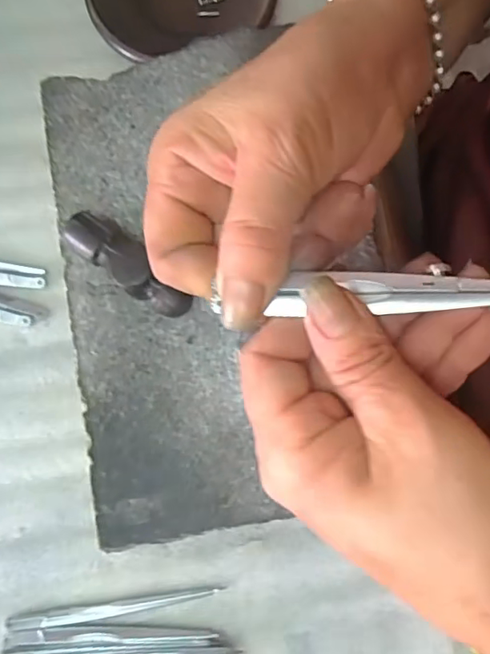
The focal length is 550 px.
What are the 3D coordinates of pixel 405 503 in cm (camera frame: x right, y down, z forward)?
(4.3, 4.7, 14.3)

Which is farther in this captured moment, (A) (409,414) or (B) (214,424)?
(B) (214,424)

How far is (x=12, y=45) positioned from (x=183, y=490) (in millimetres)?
287

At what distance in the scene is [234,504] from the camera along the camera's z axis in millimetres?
242

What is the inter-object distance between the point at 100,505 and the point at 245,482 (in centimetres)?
6.4

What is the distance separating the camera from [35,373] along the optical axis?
1.019 ft

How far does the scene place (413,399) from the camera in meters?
0.15

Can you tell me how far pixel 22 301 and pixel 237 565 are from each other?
7.37 inches

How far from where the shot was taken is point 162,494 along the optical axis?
244 millimetres

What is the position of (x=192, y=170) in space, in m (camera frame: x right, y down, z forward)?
(-0.017, -0.052, 0.185)

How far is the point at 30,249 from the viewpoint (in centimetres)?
32.7

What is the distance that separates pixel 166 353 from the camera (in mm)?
257

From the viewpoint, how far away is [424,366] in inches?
7.17

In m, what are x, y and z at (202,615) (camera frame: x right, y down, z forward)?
(-0.021, 0.150, 0.285)

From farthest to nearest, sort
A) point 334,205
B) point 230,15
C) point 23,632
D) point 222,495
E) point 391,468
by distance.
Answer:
1. point 230,15
2. point 23,632
3. point 222,495
4. point 334,205
5. point 391,468

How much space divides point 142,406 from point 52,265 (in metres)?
0.12

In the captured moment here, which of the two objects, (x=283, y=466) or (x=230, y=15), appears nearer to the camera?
(x=283, y=466)

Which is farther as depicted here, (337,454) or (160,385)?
(160,385)

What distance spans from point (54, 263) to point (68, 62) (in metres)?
0.13

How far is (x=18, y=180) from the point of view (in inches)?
13.20

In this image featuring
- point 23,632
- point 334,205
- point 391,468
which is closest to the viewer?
point 391,468

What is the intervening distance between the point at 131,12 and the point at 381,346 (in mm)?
290

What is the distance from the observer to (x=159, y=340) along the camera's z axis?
25.8 centimetres
